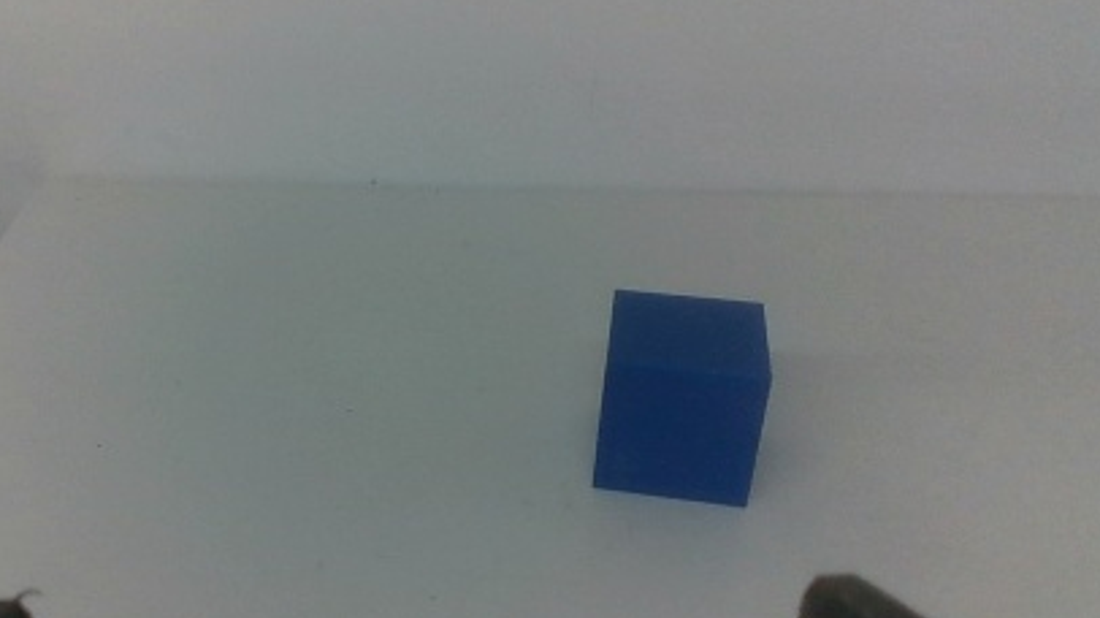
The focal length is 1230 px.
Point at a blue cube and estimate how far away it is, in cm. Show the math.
Location: (681, 397)
Edges: (673, 497), (696, 300)
Size in the image = sqrt((696 - 673)**2 + (497 - 300)**2) = 198 px
True size ~ 6.6 cm
Depth = focal length * true size / size in the image = 1230 * 6.6 / 198 = 41.0 cm
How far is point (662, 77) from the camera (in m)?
0.589
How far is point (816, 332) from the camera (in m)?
0.500
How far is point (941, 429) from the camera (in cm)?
43.9
